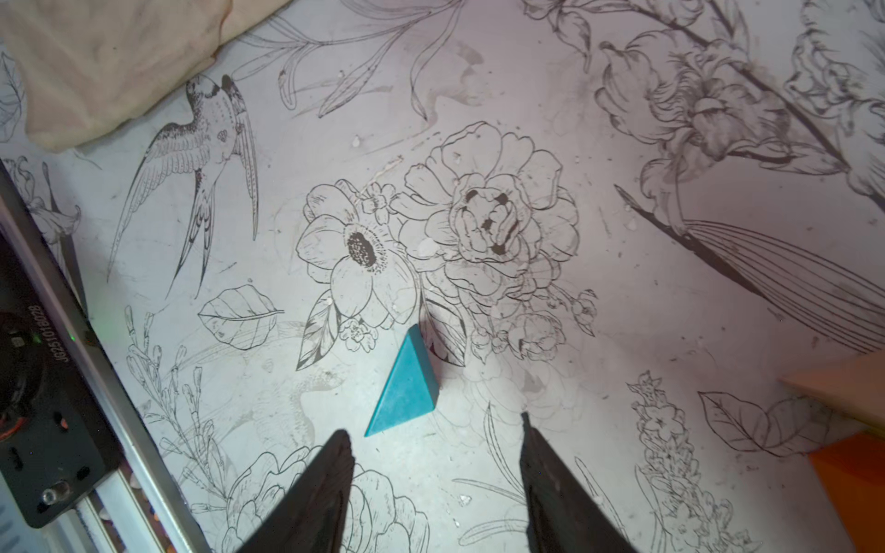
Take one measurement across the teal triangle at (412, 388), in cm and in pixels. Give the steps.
Real span ~ 2.7 cm
Endpoints: (388, 378), (436, 399)
Apparent span = sqrt((436 - 388)**2 + (399 - 378)**2) = 52 px
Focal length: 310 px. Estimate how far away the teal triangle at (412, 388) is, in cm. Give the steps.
Depth = focal length * real span / apparent span = 310 * 2.7 / 52 = 16.1 cm
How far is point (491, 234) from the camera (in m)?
0.190
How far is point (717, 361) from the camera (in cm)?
17.3
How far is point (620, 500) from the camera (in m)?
0.175
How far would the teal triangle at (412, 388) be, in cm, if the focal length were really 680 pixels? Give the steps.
Depth = focal length * real span / apparent span = 680 * 2.7 / 52 = 35.3 cm
